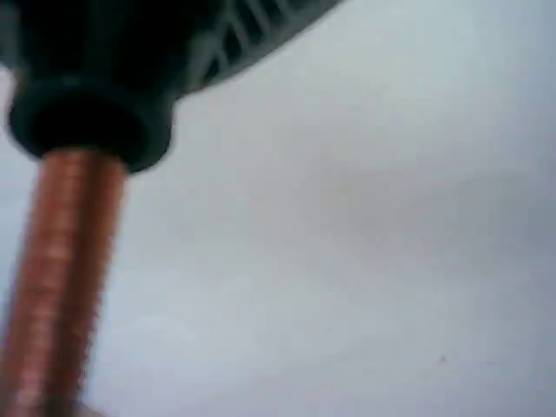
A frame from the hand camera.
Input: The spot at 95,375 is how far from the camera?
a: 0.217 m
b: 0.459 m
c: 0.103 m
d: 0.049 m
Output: a
